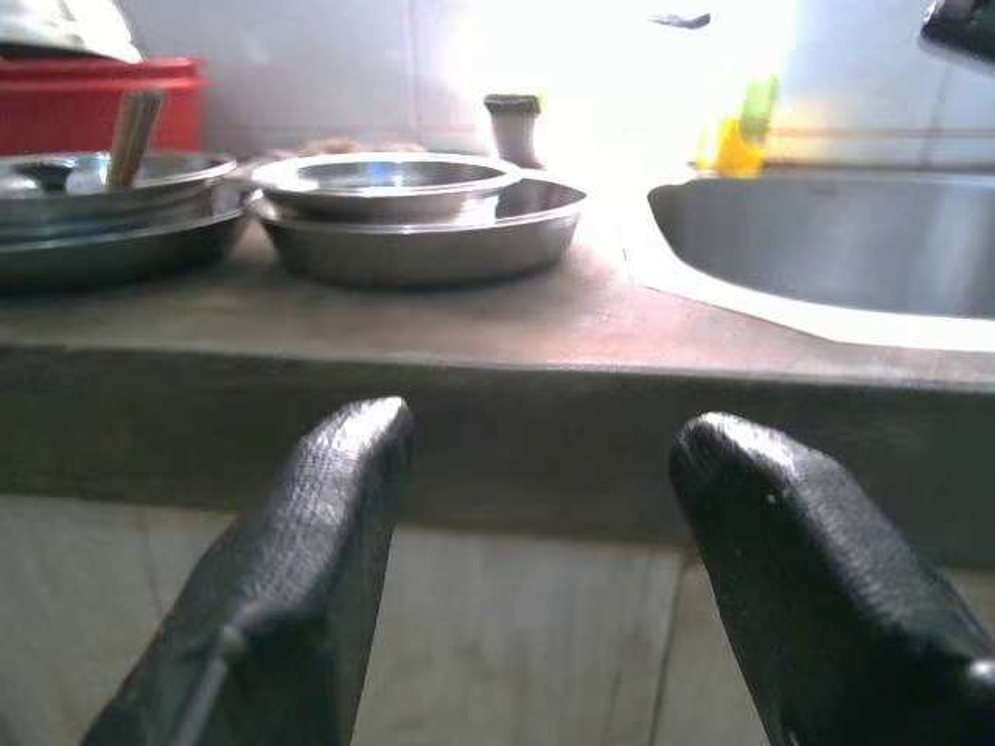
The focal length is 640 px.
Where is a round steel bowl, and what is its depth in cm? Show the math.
Location: (530, 233)
Edge pixels: (275, 245), (576, 225)
Size in the image = sqrt((576 - 275)^2 + (245 - 225)^2) = 302 px
Physical size: about 14.9 cm
Distance = focal length * physical size / size in the image = 640 * 14.9 / 302 = 31.6 cm
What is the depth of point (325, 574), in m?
0.06
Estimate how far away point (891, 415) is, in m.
0.21
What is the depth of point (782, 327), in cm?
25.5
